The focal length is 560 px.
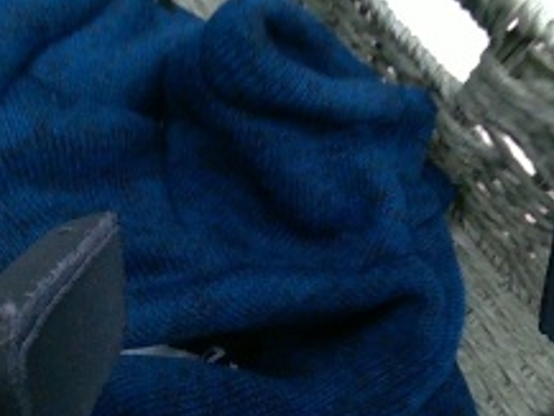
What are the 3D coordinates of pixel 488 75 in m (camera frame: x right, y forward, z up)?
(0.051, 0.131, 0.032)

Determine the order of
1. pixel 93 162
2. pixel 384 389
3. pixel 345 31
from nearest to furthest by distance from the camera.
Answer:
pixel 384 389 → pixel 93 162 → pixel 345 31

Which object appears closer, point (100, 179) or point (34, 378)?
point (34, 378)

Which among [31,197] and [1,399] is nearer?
[1,399]

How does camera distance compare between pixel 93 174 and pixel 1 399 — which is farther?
pixel 93 174

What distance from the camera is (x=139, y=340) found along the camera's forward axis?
0.142 m

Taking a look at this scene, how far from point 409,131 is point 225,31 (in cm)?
5.9

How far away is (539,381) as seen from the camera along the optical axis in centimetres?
19.6

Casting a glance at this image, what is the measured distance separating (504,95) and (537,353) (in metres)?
0.112

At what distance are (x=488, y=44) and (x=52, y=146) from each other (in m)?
0.119

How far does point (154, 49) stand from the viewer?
17.3cm

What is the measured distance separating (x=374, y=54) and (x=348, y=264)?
0.074 m

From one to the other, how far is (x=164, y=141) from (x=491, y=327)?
134mm

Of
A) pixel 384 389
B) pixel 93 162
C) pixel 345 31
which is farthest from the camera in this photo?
pixel 345 31

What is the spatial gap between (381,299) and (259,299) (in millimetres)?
32

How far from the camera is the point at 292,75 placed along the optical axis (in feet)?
0.486

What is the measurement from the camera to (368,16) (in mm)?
170

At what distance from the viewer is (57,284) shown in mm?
73

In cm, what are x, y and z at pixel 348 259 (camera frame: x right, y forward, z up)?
(1.9, 14.7, -1.4)

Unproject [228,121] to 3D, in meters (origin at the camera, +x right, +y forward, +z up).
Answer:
(-0.013, 0.155, 0.024)

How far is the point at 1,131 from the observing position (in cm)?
15.8

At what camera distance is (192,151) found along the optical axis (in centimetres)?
16.5

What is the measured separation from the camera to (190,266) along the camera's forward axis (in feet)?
0.503
